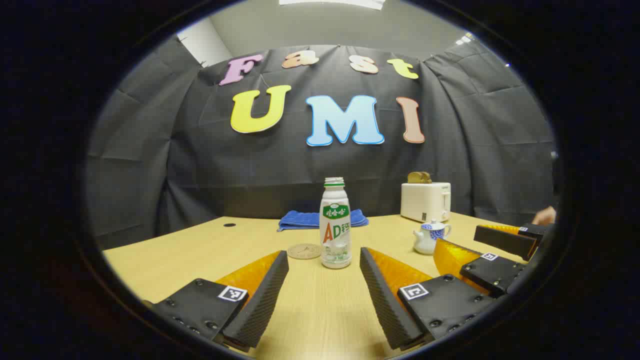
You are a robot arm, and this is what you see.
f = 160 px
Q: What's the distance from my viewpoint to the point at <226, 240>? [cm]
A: 46.4
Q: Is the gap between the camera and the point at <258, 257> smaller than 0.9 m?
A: yes
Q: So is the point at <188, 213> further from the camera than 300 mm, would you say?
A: yes
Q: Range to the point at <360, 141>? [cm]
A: 74.0
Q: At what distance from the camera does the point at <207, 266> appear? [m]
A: 0.266
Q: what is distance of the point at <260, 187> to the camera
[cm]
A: 74.3
